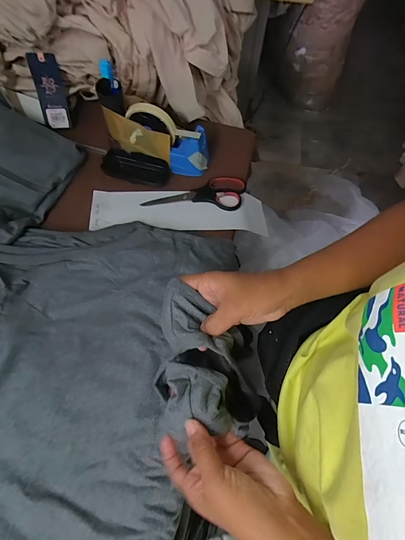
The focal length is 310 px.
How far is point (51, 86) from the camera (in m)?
0.562
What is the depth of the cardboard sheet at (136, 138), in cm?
55.3
